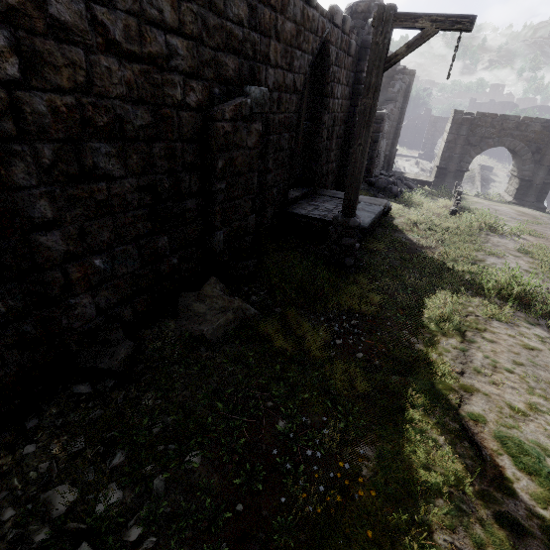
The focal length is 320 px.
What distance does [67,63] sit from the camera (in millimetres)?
3008

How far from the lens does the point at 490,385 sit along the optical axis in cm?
413

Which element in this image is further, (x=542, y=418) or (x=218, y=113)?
(x=218, y=113)

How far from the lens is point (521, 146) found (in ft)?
68.4

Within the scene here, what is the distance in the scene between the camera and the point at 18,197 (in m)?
2.96

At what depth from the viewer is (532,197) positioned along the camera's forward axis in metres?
21.7

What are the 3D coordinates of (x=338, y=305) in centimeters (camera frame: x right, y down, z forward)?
(117, 56, 577)

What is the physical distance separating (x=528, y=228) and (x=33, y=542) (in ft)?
48.4

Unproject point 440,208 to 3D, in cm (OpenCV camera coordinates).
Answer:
(721, -289, 1347)

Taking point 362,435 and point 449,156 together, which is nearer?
point 362,435

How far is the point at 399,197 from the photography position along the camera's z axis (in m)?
15.5

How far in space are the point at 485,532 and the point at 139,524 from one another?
2929 mm

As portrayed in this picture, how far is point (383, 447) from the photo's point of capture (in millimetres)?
3348

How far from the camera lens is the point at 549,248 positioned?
937cm

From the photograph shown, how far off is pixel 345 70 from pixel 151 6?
8.36 m

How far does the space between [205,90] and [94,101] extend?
6.14ft

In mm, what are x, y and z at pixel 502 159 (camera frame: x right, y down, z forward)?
(44147, -22444, 59367)

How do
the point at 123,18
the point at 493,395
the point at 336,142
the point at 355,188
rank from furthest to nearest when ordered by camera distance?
the point at 336,142, the point at 355,188, the point at 493,395, the point at 123,18

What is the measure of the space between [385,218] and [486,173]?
1699 inches

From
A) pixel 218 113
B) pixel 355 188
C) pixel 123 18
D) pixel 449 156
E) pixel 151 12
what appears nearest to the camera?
pixel 123 18

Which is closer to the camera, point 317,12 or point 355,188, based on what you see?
point 355,188

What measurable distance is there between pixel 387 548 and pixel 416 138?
223 ft

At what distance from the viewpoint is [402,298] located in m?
6.14
